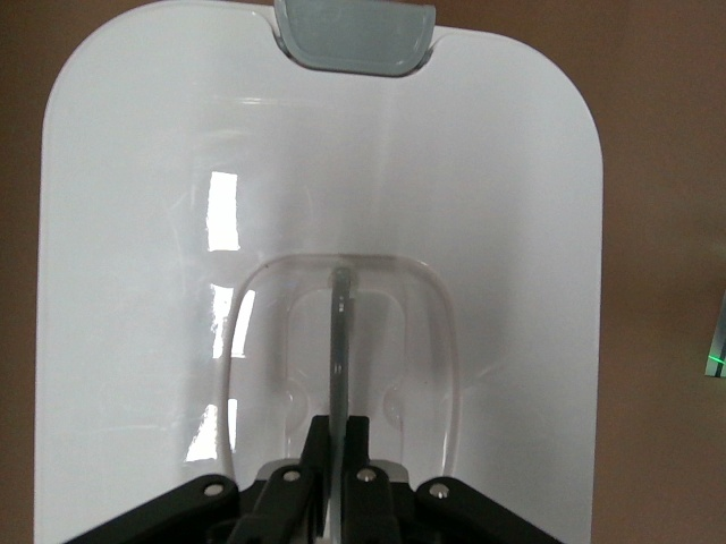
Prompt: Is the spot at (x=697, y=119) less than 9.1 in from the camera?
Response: No.

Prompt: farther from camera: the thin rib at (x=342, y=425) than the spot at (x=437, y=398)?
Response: No.

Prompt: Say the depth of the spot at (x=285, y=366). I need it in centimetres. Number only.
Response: 18.6

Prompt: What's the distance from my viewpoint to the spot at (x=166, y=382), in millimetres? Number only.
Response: 177

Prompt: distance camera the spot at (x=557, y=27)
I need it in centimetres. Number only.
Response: 45.4

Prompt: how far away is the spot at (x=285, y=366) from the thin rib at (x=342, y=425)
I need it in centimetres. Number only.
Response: 4.3

